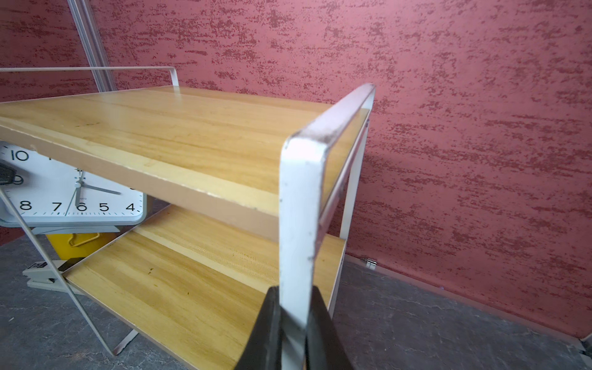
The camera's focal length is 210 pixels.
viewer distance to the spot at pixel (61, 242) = 387 mm.
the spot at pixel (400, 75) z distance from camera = 329 mm.
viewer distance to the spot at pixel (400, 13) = 299 mm.
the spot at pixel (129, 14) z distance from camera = 496 mm.
